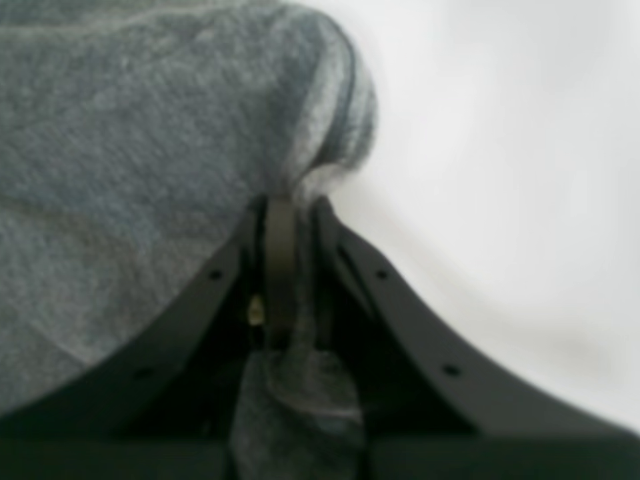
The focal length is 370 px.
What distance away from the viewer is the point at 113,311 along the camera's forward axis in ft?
0.417

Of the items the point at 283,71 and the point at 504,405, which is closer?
the point at 504,405

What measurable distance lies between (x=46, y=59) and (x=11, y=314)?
95mm

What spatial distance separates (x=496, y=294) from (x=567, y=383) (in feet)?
0.090

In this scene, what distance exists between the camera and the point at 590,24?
0.103m

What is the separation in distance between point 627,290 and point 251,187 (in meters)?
0.108

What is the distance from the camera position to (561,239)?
0.099 m

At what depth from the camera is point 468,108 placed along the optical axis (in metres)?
0.108

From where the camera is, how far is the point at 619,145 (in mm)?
98

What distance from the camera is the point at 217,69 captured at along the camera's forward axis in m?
0.117

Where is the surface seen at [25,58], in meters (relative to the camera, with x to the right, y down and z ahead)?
(-0.109, -0.067, 0.127)

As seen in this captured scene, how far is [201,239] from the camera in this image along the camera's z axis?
12.5cm

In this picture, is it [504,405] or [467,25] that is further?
[467,25]

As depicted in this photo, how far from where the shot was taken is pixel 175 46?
0.392 feet

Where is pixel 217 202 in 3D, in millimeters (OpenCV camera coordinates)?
(-35, -13, 122)

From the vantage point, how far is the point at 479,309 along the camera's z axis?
0.103m

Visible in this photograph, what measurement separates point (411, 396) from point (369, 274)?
2.9cm

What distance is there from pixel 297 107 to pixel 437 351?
0.083m

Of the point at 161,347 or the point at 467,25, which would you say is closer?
the point at 161,347

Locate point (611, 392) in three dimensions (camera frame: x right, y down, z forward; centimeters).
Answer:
(7.3, 3.8, 9.4)
